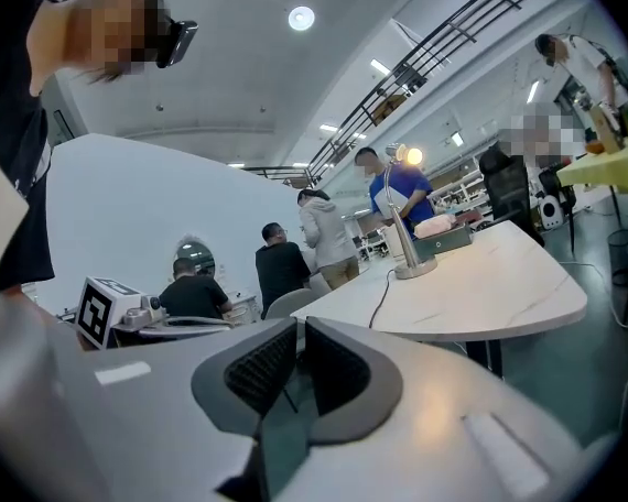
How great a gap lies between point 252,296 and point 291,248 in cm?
65.4

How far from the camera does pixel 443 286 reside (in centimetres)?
33.1

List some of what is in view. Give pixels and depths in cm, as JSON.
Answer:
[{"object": "slender metal lamp", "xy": [414, 269], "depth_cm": 48.4}]

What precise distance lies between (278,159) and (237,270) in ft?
19.445

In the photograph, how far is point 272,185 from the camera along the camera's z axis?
98.82 inches

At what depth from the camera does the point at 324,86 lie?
10.581 feet

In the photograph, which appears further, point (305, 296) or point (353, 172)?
point (353, 172)

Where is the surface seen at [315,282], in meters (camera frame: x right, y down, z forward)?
(0.019, 0.331, 1.743)

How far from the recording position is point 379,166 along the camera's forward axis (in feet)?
4.276

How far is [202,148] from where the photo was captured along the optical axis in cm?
462.6

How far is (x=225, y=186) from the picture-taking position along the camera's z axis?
2.011 metres

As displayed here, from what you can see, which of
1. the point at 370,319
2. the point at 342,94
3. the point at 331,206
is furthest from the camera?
the point at 342,94

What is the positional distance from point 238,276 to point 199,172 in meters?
1.511

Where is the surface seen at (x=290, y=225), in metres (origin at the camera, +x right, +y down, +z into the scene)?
(-0.370, -0.405, 2.556)

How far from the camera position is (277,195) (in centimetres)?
252.4

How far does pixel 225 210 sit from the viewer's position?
1.954m

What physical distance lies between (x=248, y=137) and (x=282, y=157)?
1.566 meters

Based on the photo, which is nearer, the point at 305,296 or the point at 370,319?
the point at 370,319
